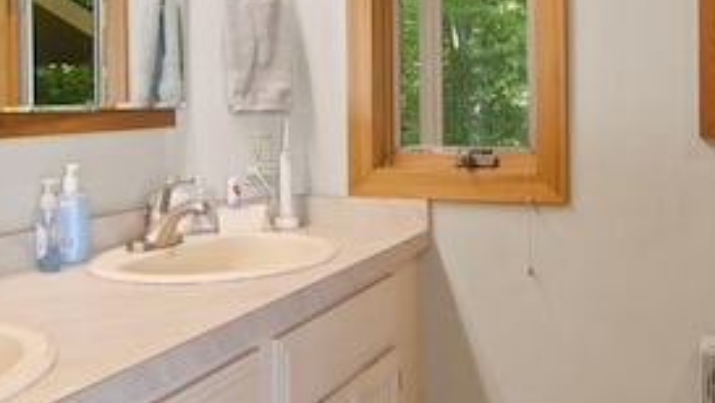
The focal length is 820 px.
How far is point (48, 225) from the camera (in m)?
1.561
